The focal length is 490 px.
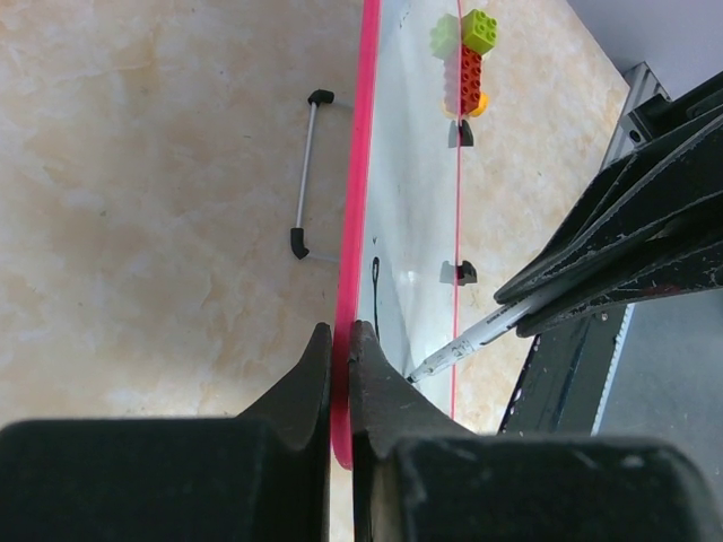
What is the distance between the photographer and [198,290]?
0.354 meters

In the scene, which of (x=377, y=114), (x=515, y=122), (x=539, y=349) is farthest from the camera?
(x=515, y=122)

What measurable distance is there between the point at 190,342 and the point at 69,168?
0.473 feet

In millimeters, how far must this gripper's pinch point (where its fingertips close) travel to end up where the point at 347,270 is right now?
19

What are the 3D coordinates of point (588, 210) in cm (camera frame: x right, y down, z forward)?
(9.7, -2.6, 21.2)

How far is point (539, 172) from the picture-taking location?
59.4 centimetres

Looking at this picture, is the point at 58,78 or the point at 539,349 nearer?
the point at 58,78

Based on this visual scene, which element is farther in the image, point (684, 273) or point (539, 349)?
point (539, 349)

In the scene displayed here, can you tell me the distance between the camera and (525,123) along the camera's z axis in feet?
1.954

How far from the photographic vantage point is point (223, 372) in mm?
353

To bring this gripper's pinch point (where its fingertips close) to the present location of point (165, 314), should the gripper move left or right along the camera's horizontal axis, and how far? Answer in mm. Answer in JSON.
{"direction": "left", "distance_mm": 133}

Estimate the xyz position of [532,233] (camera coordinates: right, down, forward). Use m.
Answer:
(0.196, -0.044, 0.568)

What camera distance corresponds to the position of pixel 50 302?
0.994ft

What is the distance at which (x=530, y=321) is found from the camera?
0.668ft

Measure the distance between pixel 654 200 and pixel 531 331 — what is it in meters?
0.069

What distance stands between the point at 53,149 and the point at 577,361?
1.793 ft

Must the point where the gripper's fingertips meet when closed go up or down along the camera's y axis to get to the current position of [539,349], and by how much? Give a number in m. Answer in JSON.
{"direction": "down", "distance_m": 0.066}

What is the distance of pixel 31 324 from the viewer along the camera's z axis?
0.968 feet

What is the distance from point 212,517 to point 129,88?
0.390 m

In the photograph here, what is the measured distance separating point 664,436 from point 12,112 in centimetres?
75.8

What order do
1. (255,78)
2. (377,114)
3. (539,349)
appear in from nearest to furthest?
(377,114) → (255,78) → (539,349)

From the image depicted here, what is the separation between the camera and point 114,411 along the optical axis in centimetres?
31.2

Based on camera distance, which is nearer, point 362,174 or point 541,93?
point 362,174

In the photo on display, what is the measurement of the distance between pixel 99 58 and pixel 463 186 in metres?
0.351

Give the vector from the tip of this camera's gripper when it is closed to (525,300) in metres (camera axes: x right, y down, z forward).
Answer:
(0.072, -0.007, 0.053)

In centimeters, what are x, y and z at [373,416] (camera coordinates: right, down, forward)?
(0.2, 2.4, 8.1)

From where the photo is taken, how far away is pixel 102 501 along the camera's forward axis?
0.030 metres
